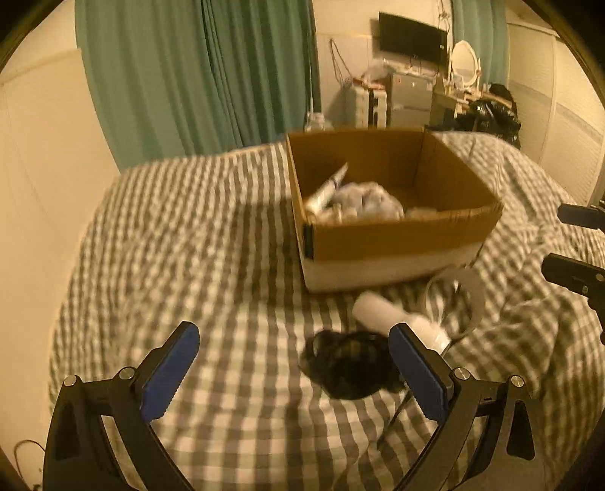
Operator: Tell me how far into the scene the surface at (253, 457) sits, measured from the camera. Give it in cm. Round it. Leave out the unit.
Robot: 10
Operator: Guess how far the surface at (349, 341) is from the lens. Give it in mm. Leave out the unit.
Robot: 175
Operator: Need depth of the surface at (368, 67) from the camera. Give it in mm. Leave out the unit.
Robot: 1471
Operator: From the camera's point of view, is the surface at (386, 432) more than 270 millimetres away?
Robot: No.
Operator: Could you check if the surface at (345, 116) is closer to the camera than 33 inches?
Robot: No.
